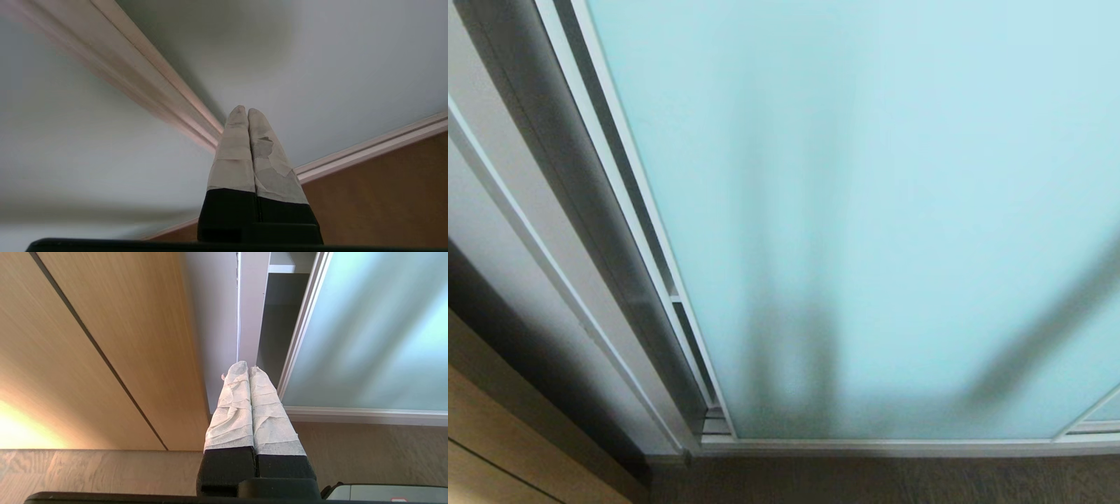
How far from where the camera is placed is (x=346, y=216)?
856 millimetres

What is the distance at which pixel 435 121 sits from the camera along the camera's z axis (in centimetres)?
68.7

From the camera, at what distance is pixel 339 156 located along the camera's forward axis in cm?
80.6
